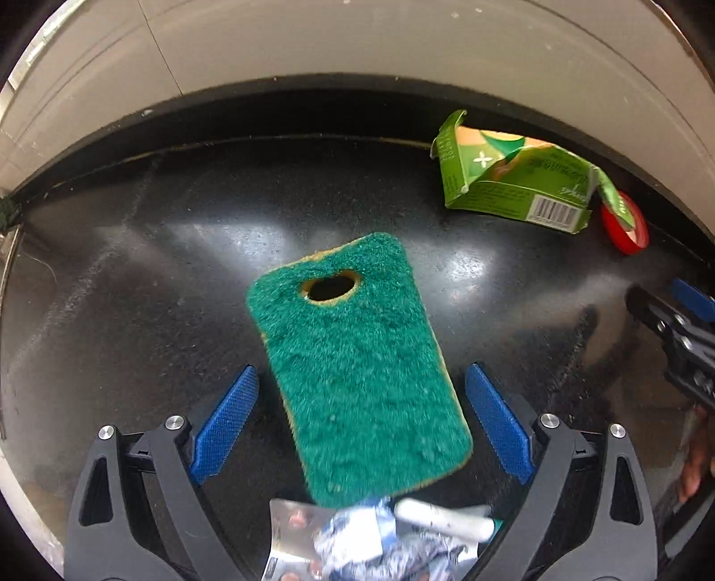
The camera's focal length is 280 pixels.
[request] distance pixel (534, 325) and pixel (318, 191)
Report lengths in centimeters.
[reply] 13.9 centimeters.
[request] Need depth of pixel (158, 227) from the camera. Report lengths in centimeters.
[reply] 14.3 centimeters.
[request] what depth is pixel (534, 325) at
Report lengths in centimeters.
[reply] 12.4 centimeters.
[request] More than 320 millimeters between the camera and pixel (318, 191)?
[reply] No.
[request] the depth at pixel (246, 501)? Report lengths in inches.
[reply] 3.9 inches.
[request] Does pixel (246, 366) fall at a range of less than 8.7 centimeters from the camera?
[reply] No.
